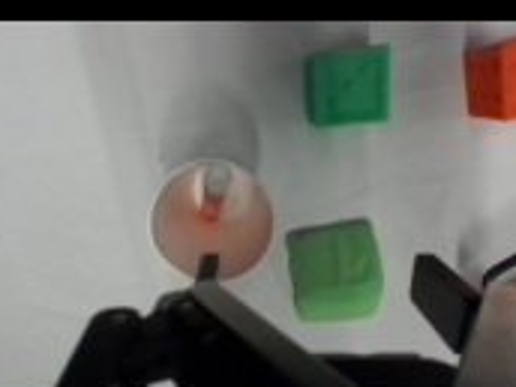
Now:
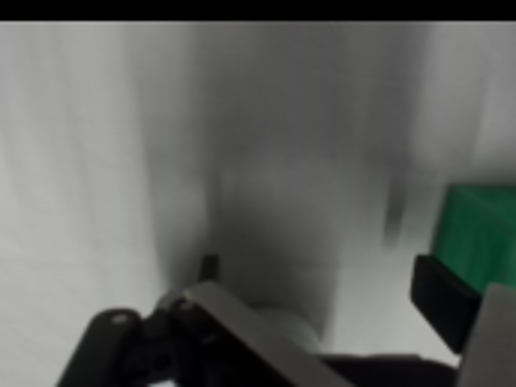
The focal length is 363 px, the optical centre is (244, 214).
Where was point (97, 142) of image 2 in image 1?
[108, 66]
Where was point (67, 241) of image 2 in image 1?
[96, 132]
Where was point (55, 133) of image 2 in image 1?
[85, 64]
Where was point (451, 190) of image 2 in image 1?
[305, 62]
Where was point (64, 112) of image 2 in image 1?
[89, 51]
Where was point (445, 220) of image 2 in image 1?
[305, 80]
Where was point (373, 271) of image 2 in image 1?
[274, 121]
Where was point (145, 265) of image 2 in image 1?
[143, 140]
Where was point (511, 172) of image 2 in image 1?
[333, 46]
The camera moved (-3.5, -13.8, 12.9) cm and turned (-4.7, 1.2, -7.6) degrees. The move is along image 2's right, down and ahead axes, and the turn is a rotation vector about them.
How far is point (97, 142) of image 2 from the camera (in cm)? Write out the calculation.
Same point in image 1: (108, 66)
Lens distortion: small
With the camera's turn undone = (108, 66) rotated by (4.7, -1.2, 7.6) degrees = (117, 10)
Shift in y = 10 − 142 = -132 px
Pixels from centre = 10 − 214 = -204 px
Depth = (focal length × move down − pixels from centre × move ahead) ÷ shift = (363 × (-13.8) − (-204) × 12.9) ÷ (-132) = (-5009.4 − (-2631.6)) ÷ (-132) = -2377.8 ÷ (-132) = 18.0 cm
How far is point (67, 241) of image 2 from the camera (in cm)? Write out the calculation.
Same point in image 1: (96, 132)
Lens distortion: small
With the camera's turn undone = (96, 132) rotated by (4.7, -1.2, 7.6) degrees = (98, 79)
Shift in y = 79 − 241 = -162 px
Pixels from centre = 79 − 214 = -135 px
Depth = (focal length × move down − pixels from centre × move ahead) ÷ shift = (363 × (-13.8) − (-135) × 12.9) ÷ (-162) = (-5009.4 − (-1741.5)) ÷ (-162) = -3267.9 ÷ (-162) = 20.2 cm
